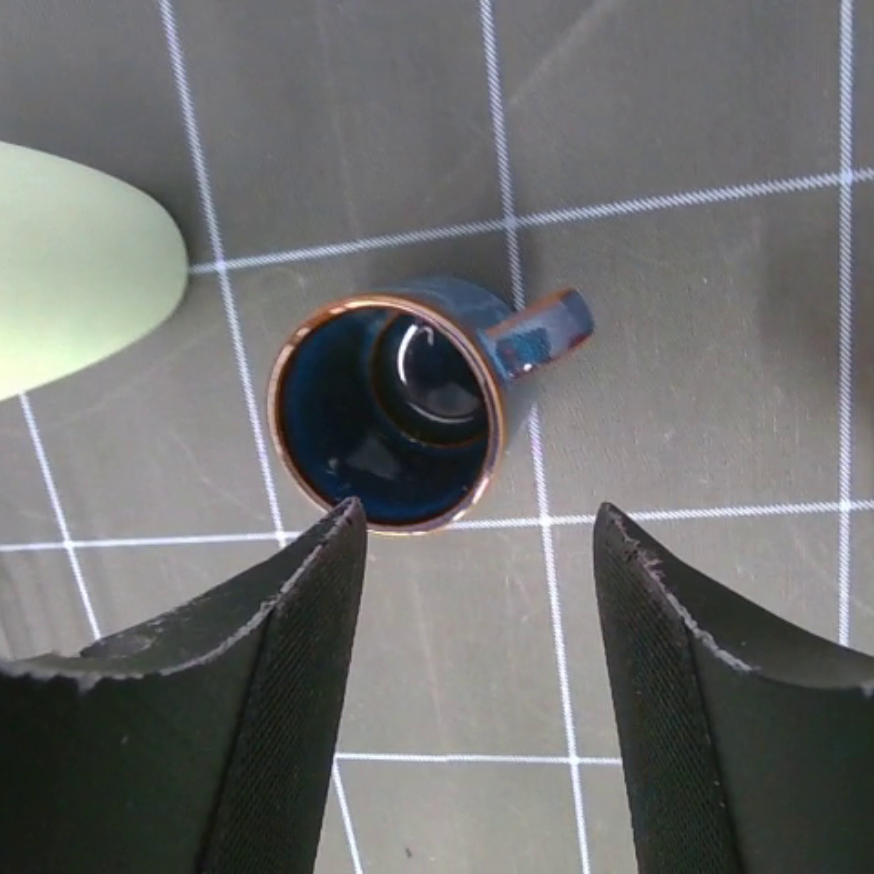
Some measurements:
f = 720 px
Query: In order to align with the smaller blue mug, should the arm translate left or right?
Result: left
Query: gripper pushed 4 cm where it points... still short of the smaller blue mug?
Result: yes
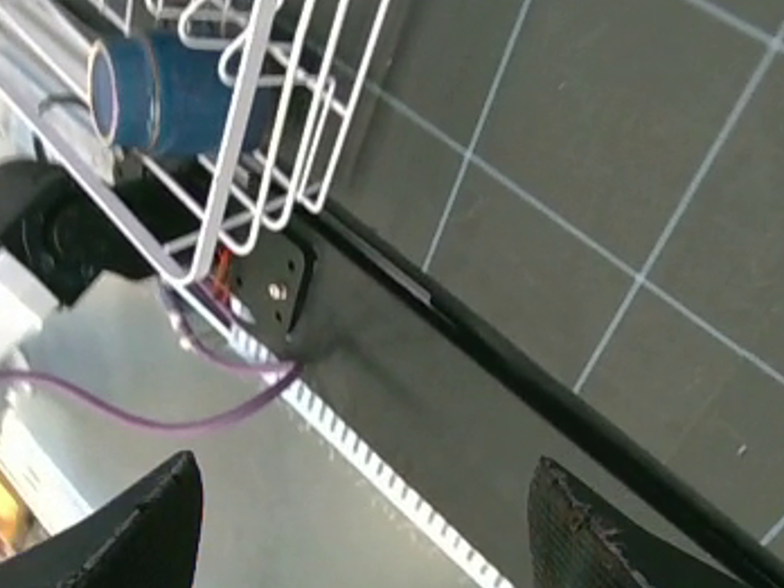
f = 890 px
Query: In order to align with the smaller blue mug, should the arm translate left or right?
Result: left
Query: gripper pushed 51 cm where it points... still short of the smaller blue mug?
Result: no
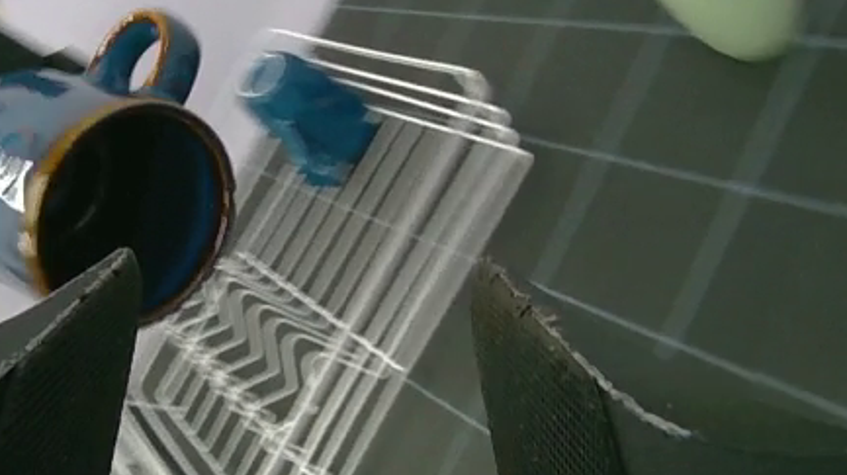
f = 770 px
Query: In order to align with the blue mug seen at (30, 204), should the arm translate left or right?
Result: left
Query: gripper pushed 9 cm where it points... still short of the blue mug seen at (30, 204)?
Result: no
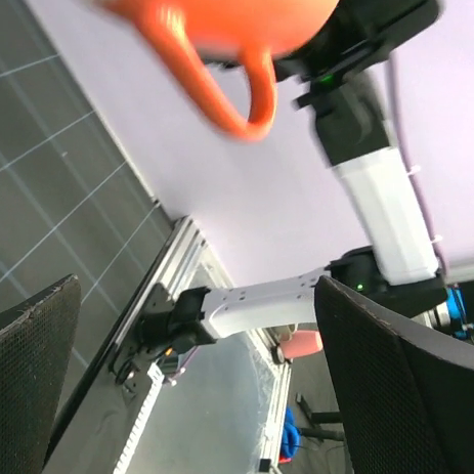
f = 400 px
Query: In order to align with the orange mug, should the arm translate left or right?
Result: right
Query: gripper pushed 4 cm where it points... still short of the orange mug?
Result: yes
